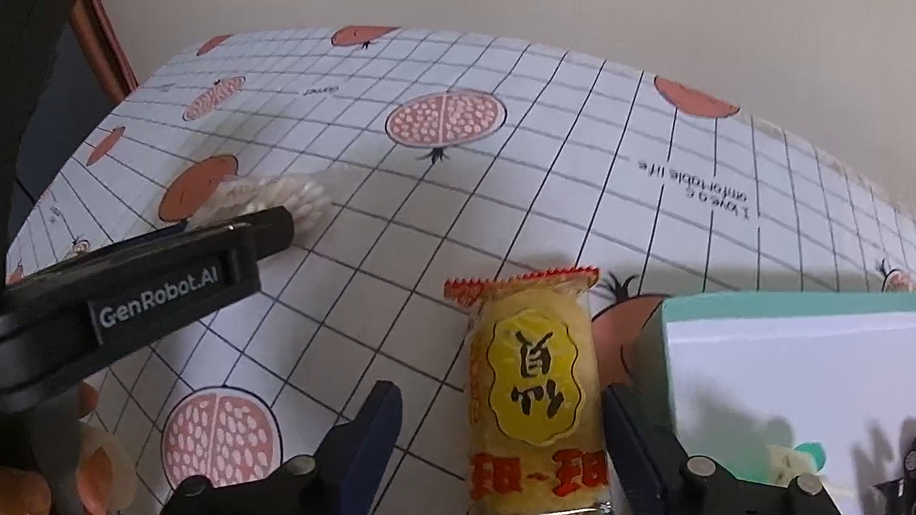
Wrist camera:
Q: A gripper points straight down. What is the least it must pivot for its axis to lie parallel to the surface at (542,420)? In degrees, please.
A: 83°
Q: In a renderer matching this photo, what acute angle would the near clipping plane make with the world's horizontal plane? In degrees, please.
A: 35°
